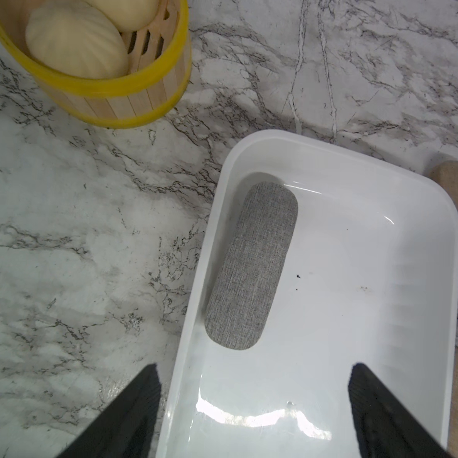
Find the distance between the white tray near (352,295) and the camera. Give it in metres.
0.299 m.
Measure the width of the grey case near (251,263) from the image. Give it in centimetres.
5.6 cm.
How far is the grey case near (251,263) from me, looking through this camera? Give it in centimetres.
24.6 cm.
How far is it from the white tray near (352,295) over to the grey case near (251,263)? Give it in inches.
5.3 in.
